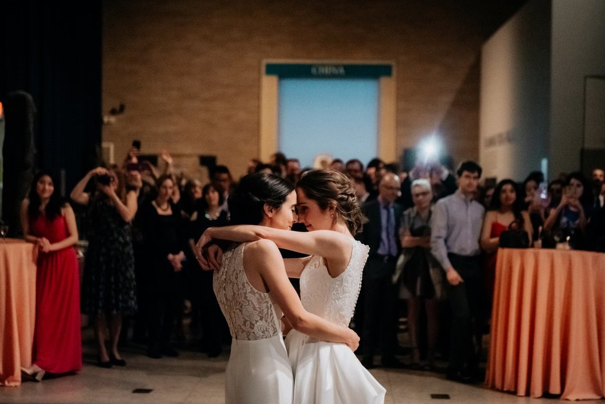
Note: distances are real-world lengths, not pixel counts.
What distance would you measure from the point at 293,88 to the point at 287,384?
1154cm

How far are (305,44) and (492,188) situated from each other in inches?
230

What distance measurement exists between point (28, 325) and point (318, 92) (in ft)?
29.2

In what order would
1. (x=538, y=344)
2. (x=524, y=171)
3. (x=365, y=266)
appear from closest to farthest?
1. (x=538, y=344)
2. (x=365, y=266)
3. (x=524, y=171)

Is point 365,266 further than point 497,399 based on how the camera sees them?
Yes

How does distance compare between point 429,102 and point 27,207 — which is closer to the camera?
point 27,207

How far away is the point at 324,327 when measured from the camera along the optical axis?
2470 millimetres

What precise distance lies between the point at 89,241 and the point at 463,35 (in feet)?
29.1

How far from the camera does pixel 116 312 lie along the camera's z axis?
20.4 feet

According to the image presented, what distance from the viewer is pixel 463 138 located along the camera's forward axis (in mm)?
13364

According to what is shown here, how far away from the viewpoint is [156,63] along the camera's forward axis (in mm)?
13754

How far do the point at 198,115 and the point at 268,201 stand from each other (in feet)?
37.7

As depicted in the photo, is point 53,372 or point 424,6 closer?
point 53,372

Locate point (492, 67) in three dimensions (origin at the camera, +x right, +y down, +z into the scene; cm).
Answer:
(297, -210, 1227)

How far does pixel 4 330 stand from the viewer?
17.7 ft

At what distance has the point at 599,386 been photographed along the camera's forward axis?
517cm

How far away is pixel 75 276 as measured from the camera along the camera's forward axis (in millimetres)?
5911

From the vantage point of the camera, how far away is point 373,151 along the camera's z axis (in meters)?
13.6

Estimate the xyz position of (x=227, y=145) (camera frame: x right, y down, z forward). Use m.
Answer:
(-1.31, -0.99, 13.71)

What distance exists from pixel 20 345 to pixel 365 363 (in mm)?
2610

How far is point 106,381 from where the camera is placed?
5.62m

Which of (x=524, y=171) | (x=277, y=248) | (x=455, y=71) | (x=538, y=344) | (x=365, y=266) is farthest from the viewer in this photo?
(x=455, y=71)

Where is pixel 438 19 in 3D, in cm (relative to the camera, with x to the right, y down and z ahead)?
(233, -312, 1339)
